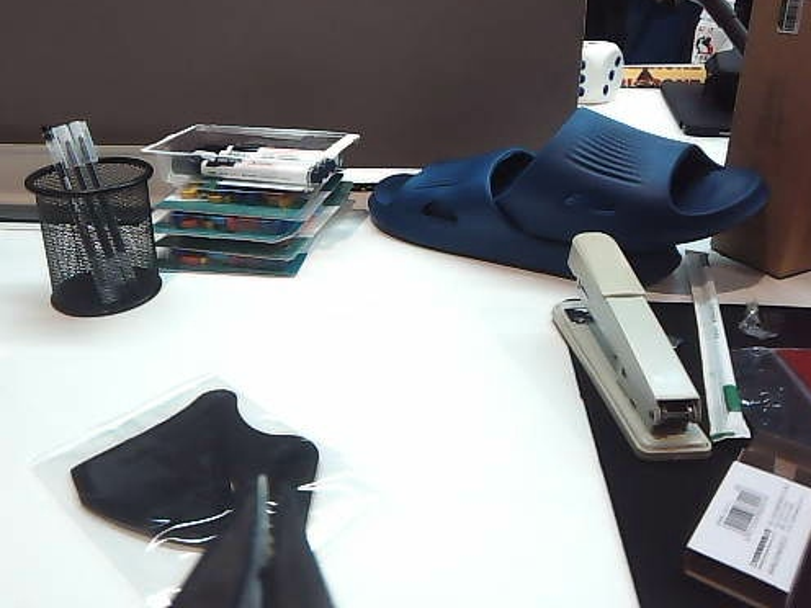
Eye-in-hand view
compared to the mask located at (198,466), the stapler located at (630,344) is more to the right in this shot.
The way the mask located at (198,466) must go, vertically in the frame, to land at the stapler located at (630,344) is up.
